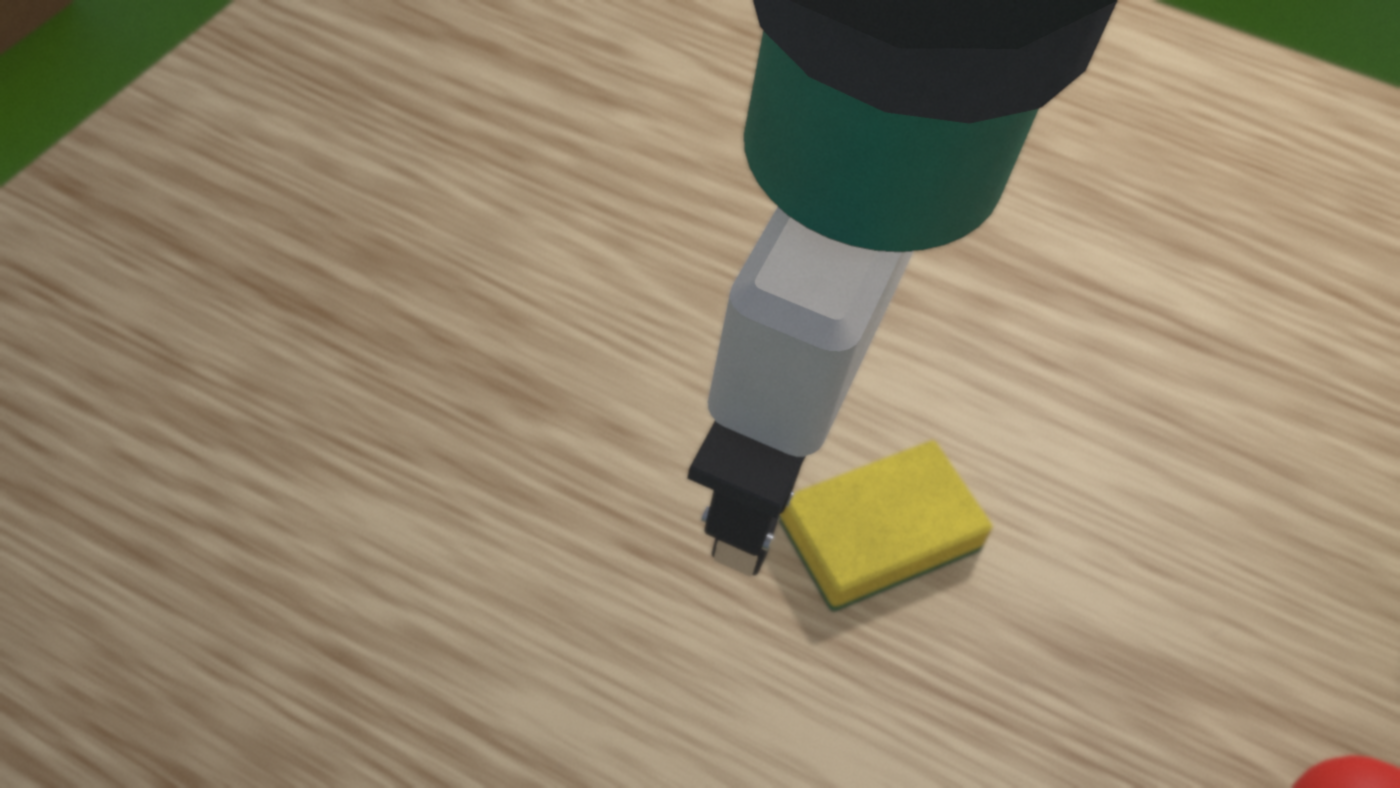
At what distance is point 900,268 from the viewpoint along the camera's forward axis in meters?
0.305

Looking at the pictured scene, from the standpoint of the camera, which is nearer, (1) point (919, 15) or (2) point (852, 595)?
(1) point (919, 15)

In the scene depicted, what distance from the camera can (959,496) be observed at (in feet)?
2.188

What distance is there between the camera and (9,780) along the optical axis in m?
0.580

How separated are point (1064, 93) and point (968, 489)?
0.358 m

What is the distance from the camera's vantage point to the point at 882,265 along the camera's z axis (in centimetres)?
27.5

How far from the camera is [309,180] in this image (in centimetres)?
80.6

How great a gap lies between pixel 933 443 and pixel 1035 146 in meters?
0.278

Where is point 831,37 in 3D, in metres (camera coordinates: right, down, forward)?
(0.023, -0.062, 0.228)

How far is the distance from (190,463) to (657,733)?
11.20 inches

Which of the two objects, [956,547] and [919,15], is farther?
[956,547]

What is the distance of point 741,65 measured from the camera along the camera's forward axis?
35.15 inches

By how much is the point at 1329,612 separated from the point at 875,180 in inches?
20.81

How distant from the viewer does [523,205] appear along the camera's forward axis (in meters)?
0.804

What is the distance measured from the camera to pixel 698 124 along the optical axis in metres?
0.856

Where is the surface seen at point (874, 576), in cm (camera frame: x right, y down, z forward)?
(8.5, 8.9, 63.9)

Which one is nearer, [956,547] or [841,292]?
[841,292]

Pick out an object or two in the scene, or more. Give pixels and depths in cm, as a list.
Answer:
- sponge (884, 525): 65.4 cm
